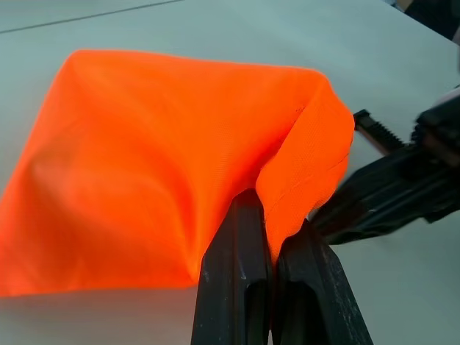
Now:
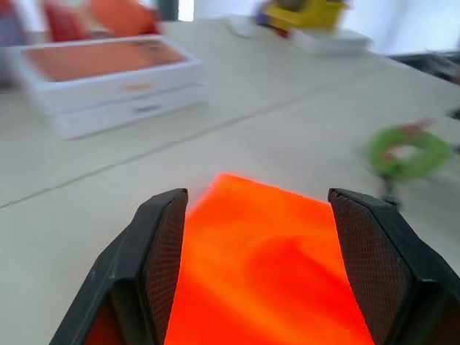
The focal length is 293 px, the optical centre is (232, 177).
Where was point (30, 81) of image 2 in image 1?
out of view
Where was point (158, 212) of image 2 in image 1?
on the gripper
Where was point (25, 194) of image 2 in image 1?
out of view
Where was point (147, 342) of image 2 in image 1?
on the gripper
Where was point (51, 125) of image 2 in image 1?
out of view
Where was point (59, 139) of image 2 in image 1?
out of view
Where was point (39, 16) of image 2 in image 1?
out of view
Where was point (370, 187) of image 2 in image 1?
hidden
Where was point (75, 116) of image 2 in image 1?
out of view
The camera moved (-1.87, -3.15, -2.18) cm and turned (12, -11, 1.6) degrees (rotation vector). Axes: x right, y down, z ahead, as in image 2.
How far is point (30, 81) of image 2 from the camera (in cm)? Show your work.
Same point in image 1: out of view, so can't triangulate
Depth ≈ 27.0 cm
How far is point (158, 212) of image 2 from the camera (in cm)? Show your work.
Same point in image 1: it moves with the camera, so can't triangulate
Depth ≈ 7.5 cm
